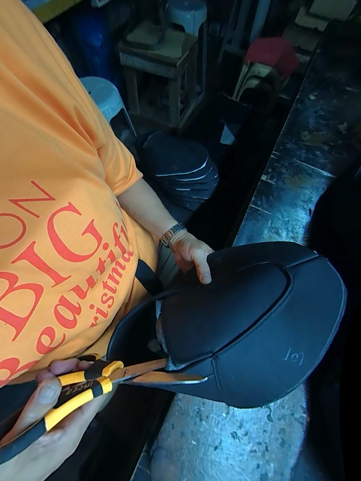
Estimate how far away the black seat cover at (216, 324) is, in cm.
19.3
